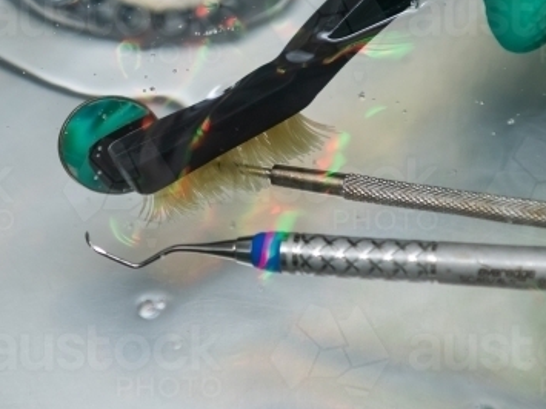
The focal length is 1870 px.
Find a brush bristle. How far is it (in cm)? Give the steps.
Pixel: (239, 168)
Endpoints: (146, 214), (325, 125)
Apparent size = sqrt((325 - 146)**2 + (214 - 125)**2) = 200 px
True size ~ 4.0 cm
Distance = focal length * true size / apparent size = 1870 * 4.0 / 200 = 37.4 cm
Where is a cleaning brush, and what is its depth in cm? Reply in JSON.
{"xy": [332, 28], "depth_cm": 36.9}
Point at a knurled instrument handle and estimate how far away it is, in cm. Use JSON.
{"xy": [437, 200], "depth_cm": 35.8}
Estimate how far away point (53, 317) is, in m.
0.37
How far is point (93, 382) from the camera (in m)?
0.37
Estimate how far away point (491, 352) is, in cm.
36.9
